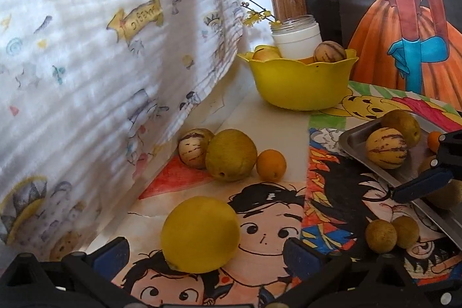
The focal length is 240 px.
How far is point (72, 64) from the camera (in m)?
0.10
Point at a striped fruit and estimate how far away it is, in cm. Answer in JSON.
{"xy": [193, 152], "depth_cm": 26.8}
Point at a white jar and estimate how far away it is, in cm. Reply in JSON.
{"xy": [296, 36], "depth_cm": 30.0}
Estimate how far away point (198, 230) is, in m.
0.16
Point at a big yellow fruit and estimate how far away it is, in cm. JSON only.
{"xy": [201, 235], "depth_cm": 15.6}
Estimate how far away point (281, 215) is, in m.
0.21
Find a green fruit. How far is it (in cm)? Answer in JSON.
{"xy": [230, 155], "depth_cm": 23.6}
